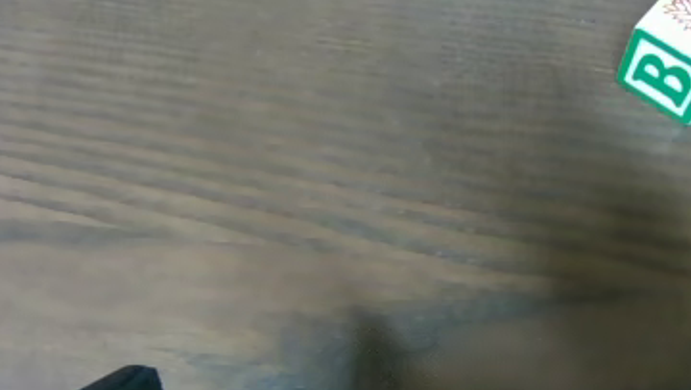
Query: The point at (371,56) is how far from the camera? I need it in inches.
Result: 8.9 inches.
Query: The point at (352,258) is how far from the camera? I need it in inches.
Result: 7.6 inches.
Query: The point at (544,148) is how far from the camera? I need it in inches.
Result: 7.8 inches.
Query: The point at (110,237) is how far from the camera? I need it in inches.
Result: 8.3 inches.
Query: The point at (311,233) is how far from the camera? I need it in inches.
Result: 7.8 inches.
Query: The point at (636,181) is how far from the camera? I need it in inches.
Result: 7.4 inches.
